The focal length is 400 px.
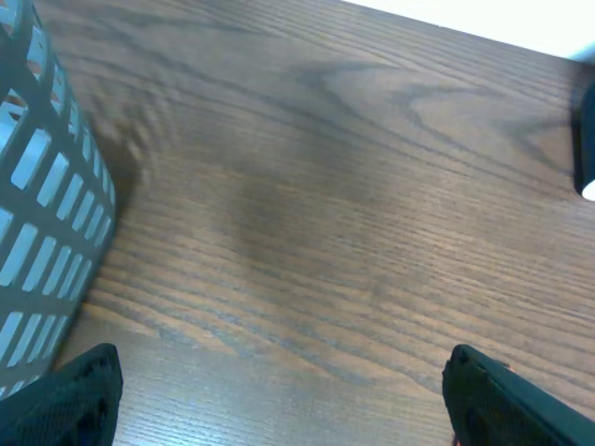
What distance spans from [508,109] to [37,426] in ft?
1.432

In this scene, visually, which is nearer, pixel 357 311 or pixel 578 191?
pixel 357 311

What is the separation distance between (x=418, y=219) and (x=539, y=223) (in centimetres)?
11.2

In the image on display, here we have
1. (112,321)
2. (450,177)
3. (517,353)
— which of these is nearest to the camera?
(112,321)

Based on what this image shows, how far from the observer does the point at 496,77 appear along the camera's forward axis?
0.404 m

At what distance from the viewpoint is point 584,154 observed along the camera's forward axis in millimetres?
376

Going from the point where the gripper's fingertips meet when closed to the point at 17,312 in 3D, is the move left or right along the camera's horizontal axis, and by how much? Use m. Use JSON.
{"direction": "left", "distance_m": 0.124}

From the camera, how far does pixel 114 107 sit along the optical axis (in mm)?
343

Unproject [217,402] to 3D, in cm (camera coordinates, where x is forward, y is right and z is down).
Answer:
(28.6, -5.8, 12.9)

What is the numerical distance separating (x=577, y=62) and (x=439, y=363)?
1.134 ft

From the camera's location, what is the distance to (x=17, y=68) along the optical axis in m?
0.130

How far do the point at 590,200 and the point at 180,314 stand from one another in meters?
0.375

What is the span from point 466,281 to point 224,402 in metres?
0.214

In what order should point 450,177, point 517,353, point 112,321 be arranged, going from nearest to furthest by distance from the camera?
point 112,321
point 517,353
point 450,177

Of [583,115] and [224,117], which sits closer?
[224,117]

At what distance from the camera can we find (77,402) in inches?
2.91

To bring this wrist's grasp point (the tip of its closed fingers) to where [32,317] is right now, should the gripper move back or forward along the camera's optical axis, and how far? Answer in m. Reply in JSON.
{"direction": "forward", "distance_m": 0.101}

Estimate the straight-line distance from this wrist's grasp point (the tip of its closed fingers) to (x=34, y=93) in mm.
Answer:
132

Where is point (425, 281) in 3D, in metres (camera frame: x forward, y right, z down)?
(0.333, 0.105, 0.048)

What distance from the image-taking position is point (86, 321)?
0.290 meters

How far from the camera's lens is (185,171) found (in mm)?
334

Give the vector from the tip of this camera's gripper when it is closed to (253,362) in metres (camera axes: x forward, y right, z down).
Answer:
(0.202, -0.028, 0.070)

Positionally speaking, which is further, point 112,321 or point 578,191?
point 578,191

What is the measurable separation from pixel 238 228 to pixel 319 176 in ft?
0.272

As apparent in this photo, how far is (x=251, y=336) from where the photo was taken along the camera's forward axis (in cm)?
30.2

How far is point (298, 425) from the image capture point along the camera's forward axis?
0.289 metres

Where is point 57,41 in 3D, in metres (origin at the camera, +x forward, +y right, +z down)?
(0.355, -0.218, -0.165)
